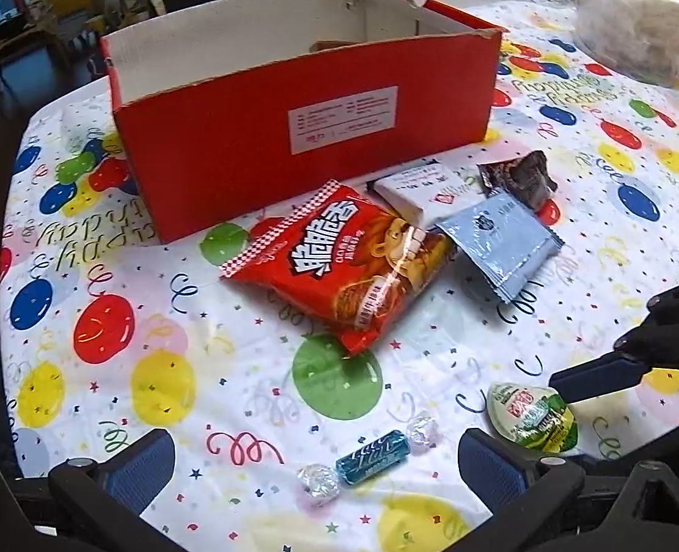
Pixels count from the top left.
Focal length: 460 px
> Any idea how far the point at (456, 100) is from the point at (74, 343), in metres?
0.321 metres
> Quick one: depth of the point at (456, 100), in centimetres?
33.0 centimetres
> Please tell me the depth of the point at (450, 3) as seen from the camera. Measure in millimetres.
711 millimetres
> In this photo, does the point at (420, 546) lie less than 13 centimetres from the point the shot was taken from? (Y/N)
N
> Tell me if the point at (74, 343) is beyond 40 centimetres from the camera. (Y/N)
N
